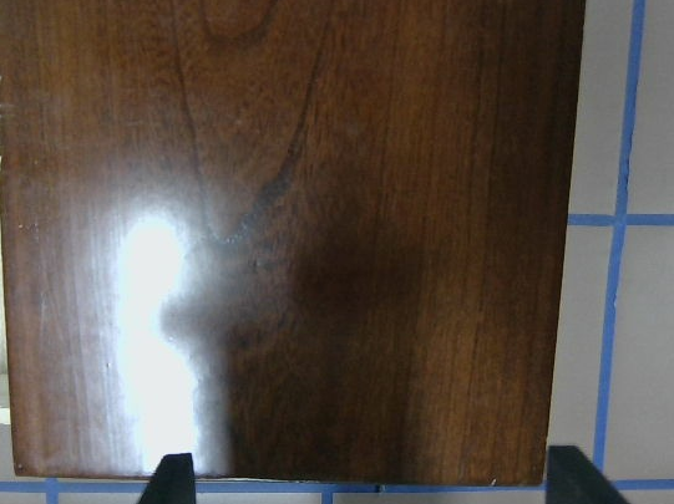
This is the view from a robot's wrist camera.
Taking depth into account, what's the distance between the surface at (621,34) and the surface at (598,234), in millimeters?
166 mm
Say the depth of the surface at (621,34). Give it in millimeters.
476 mm
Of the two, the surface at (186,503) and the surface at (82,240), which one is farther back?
The surface at (82,240)
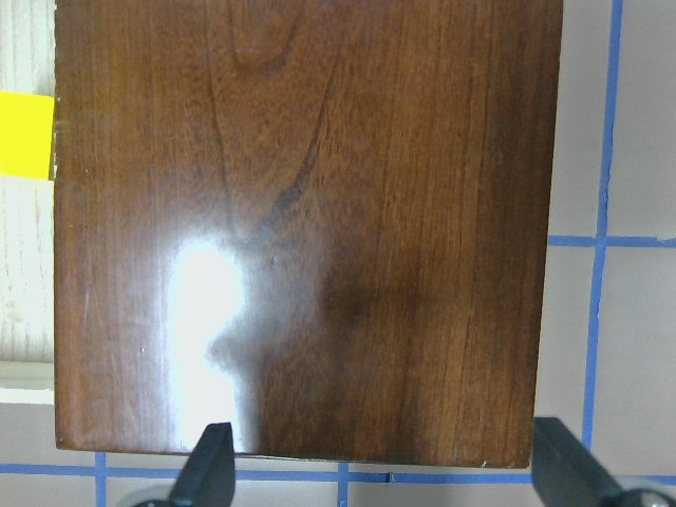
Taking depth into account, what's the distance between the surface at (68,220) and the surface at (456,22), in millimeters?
200 mm
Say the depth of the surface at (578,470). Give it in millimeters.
117 mm
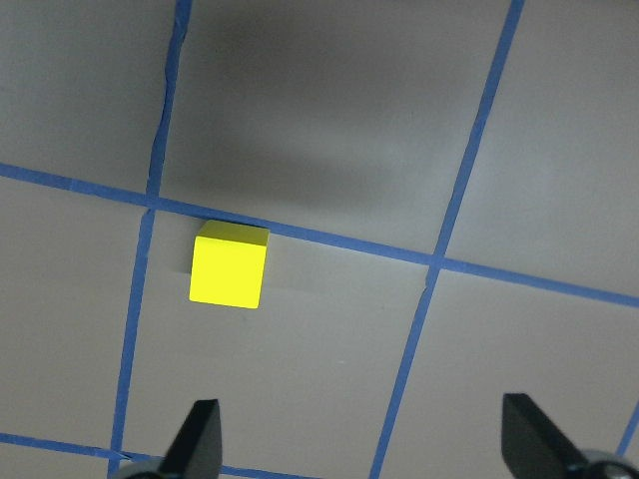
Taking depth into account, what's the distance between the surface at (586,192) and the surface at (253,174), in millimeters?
253 mm
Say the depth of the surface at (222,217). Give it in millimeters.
348 mm
